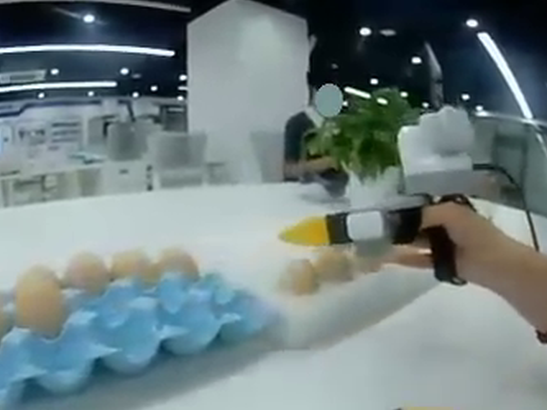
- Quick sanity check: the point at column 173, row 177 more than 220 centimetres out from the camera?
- Yes
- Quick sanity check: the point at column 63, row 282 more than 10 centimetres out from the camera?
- Yes
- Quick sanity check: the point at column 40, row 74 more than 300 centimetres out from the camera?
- Yes
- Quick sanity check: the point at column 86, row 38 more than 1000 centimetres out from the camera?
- No
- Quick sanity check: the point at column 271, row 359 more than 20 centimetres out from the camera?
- Yes
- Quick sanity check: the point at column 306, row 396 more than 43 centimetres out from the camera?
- No
